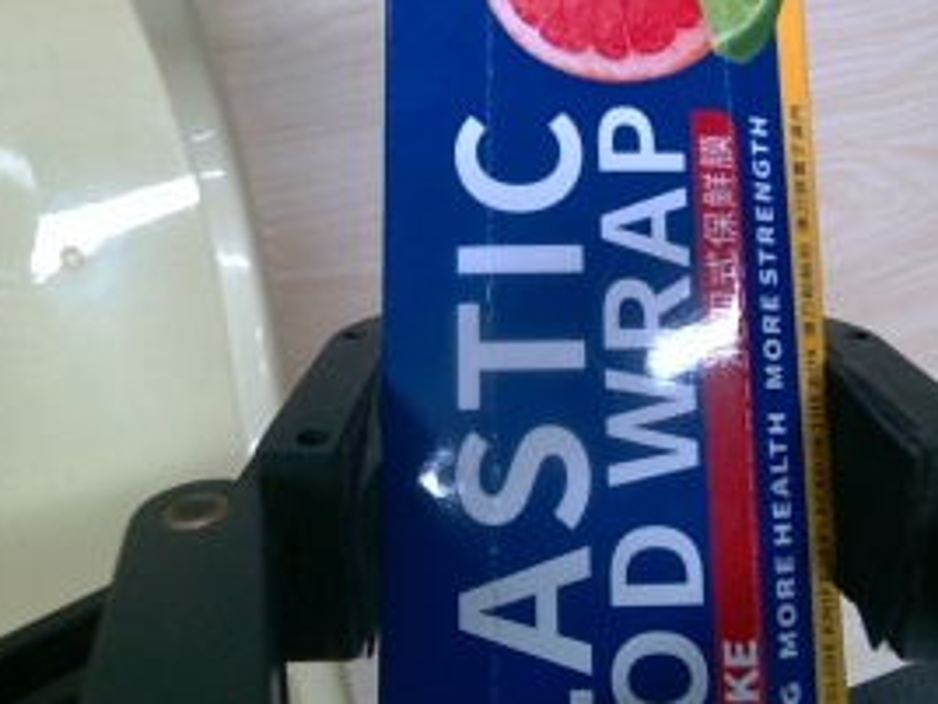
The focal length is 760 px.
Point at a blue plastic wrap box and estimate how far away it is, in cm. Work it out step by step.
Location: (586, 337)
Edge pixels: (383, 322), (820, 322)
Span in pixels = 820 - 383 = 437 px
Physical span ≈ 5.0 cm
Depth = focal length × physical span / span in pixels = 760 × 5.0 / 437 = 8.7 cm
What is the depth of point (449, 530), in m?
0.08
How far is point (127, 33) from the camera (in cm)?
29.7
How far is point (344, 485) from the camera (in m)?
0.07
